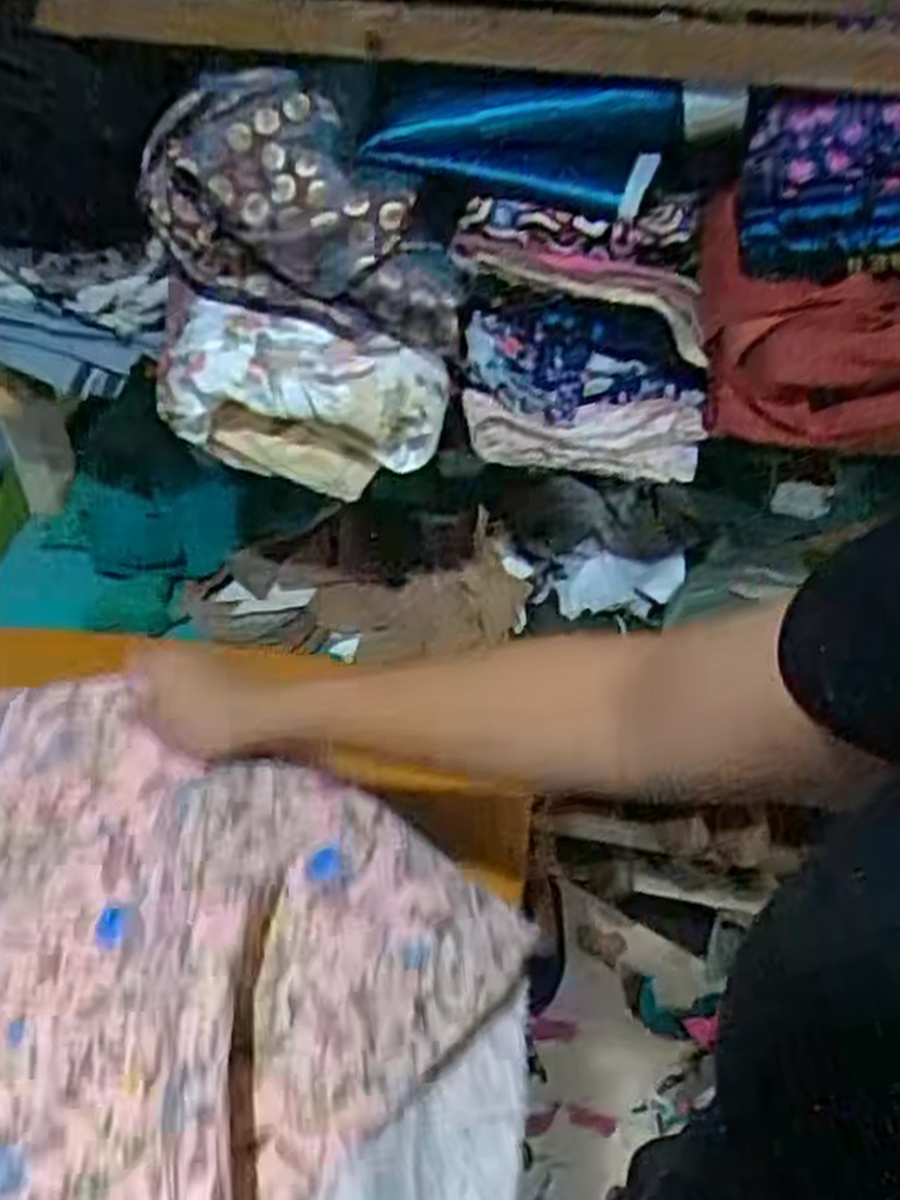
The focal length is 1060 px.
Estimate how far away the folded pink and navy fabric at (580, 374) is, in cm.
76.8
